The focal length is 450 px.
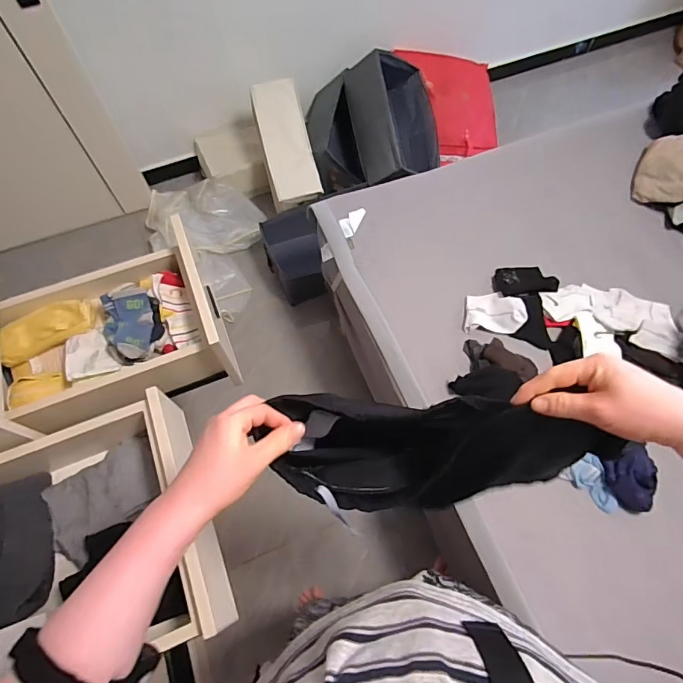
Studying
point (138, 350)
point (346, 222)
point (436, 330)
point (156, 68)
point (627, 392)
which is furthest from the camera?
point (156, 68)

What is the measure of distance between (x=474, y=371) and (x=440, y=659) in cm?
75.7

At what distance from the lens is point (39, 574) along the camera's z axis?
2.636 ft

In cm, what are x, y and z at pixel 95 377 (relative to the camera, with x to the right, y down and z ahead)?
(-46.7, 6.7, 84.2)

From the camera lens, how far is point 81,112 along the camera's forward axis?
58.07 inches

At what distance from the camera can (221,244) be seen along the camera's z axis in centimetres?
173.9

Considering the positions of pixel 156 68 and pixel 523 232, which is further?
pixel 156 68

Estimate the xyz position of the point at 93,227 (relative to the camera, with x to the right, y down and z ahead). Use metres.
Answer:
(-1.055, -0.487, 1.872)

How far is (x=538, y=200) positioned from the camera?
1.37 meters

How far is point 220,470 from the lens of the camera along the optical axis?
390 millimetres

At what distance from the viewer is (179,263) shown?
0.91 m

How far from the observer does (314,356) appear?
5.476 feet

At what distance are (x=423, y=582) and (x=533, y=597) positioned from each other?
0.60m

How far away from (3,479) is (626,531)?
1185 mm

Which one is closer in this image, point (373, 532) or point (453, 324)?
point (453, 324)

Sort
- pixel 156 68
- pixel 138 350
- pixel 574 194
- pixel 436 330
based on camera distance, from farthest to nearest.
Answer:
1. pixel 156 68
2. pixel 574 194
3. pixel 436 330
4. pixel 138 350

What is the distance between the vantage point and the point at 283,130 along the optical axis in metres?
1.58

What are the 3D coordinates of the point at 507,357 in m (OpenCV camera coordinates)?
(0.373, 0.035, 1.015)

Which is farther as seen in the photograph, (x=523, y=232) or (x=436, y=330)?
(x=523, y=232)

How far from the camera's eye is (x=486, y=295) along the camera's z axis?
113.4cm

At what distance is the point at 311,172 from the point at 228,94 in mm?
517

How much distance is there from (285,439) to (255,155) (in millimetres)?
1754

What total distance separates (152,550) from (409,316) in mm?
862
